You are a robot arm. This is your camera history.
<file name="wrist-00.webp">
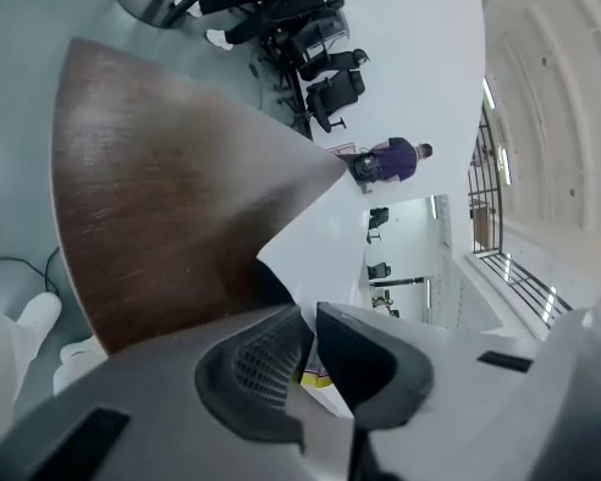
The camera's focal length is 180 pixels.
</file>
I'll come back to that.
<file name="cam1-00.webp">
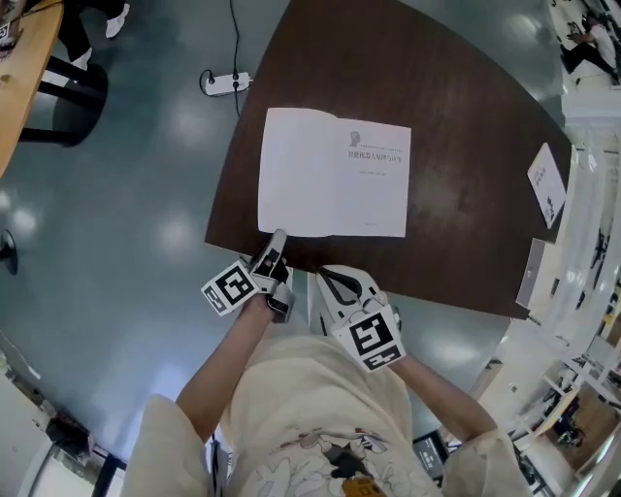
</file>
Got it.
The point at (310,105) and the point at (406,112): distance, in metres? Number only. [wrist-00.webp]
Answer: 1.32
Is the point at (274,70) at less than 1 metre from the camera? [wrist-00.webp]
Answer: No.
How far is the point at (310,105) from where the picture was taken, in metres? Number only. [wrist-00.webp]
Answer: 1.88
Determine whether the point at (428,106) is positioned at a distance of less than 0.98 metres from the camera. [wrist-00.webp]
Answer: No.
